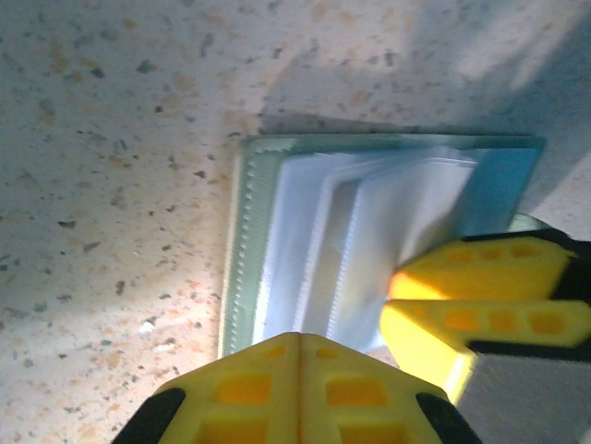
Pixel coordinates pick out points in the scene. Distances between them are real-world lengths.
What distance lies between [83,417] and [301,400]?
0.081 m

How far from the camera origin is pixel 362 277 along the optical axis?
136 millimetres

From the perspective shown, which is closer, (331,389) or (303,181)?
(331,389)

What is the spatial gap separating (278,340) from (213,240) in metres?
0.034

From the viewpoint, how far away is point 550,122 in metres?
0.174

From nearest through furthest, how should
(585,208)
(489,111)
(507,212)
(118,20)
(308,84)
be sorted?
(118,20) < (308,84) < (489,111) < (507,212) < (585,208)

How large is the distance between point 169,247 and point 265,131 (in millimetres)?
39

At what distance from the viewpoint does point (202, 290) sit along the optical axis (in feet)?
0.350

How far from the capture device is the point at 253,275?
0.362ft

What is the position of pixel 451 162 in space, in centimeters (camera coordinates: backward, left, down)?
(-13.4, -5.8, -2.2)

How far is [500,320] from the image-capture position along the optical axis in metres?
0.111

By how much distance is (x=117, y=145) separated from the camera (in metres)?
0.076

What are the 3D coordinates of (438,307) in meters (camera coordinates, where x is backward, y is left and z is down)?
(-0.123, -0.049, 0.030)

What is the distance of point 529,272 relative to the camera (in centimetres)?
12.9

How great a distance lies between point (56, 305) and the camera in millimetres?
85

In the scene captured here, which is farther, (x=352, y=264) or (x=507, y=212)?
(x=507, y=212)
